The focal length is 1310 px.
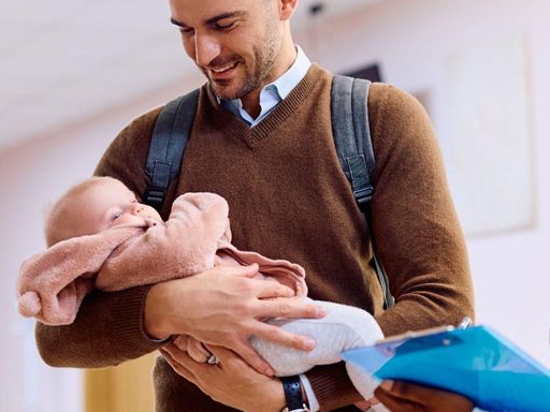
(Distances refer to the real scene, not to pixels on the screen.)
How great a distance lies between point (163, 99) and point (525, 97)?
3.13m

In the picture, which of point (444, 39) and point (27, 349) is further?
point (27, 349)

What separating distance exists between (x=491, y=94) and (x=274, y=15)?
3783 mm

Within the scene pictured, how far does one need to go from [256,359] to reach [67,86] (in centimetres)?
625

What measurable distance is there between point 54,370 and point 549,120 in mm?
4691

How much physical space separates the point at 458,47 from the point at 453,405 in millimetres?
4360

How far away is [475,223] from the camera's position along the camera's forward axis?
5.56 meters

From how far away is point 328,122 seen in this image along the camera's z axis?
179cm

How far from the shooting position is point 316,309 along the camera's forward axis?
5.36 ft

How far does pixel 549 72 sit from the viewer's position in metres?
5.21

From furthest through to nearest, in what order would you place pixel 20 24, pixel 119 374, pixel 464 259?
pixel 119 374
pixel 20 24
pixel 464 259

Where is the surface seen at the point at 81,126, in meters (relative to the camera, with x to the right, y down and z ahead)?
(-1.30, -0.54, 8.80)

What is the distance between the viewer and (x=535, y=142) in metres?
5.27

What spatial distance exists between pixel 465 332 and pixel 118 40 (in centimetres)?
560

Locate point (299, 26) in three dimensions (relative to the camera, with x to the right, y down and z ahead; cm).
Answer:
(12, -90, 654)

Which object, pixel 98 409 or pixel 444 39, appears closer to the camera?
pixel 444 39

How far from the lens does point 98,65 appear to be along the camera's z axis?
724 cm

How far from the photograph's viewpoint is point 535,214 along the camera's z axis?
5.27 meters

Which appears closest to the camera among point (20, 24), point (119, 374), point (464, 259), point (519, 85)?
point (464, 259)

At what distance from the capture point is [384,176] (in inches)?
67.9

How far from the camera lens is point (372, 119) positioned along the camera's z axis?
1772 millimetres

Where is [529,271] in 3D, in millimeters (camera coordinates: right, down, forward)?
(1027, 267, 5305)

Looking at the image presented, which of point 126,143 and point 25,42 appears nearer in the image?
point 126,143
